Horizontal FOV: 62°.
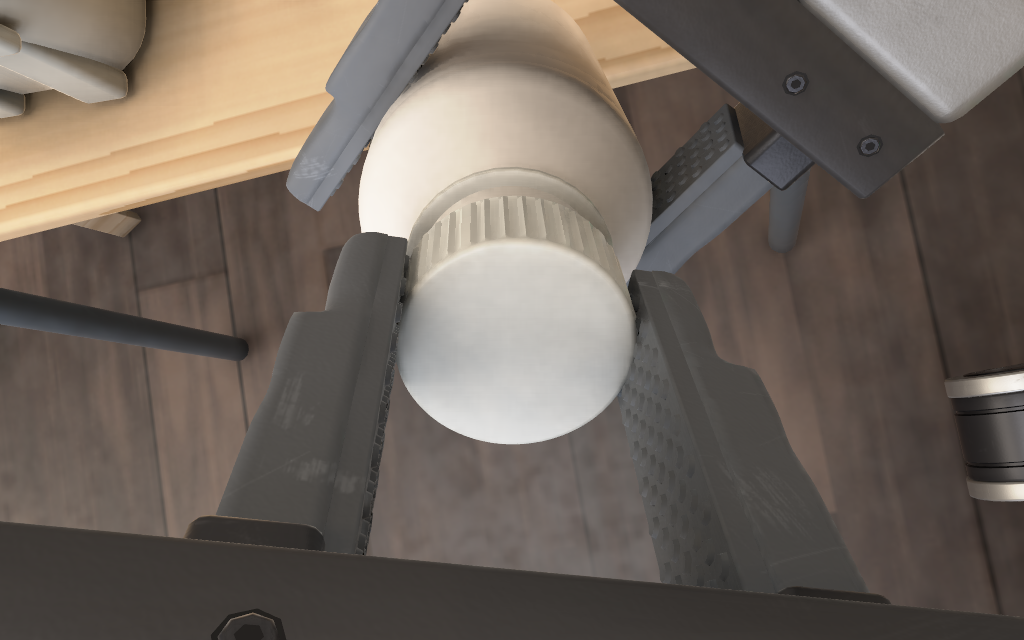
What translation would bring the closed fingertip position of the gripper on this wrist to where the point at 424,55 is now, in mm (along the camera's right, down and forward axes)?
(-18, -51, 23)

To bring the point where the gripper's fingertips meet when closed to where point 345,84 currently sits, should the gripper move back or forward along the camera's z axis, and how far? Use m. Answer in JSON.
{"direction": "forward", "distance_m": 0.028}

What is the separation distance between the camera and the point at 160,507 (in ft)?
4.034

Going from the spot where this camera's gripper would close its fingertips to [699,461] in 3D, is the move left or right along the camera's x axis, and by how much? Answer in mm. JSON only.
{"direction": "right", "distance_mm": 23}

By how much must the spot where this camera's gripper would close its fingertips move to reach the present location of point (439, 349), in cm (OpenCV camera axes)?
(-1.2, 0.8, -1.5)

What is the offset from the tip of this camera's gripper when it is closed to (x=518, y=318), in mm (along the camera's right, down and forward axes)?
(1, 3, -18)

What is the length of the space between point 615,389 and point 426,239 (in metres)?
0.041

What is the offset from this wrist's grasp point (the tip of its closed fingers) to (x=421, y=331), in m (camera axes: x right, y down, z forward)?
(-0.015, 0.005, -0.017)

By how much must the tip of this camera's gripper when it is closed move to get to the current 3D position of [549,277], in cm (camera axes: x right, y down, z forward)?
(0.6, -0.3, -2.1)

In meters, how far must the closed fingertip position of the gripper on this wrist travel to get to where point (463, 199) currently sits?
0.020

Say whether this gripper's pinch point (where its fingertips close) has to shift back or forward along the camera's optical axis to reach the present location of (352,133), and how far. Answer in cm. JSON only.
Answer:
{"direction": "forward", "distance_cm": 3.6}

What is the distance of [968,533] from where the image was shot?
98.3 centimetres

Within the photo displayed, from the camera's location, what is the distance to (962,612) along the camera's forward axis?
7.1 cm

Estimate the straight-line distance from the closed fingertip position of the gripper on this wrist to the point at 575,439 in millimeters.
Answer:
960

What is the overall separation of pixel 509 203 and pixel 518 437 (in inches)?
1.58

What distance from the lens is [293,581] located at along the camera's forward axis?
6.2 centimetres

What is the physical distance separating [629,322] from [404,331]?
0.036 m

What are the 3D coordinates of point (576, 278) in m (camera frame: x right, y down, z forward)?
(0.010, -0.006, 0.132)

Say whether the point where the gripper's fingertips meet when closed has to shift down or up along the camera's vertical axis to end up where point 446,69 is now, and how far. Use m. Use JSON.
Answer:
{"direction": "up", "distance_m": 0.048}

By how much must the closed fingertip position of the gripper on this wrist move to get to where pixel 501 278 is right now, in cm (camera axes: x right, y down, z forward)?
(-0.2, -0.3, -2.1)
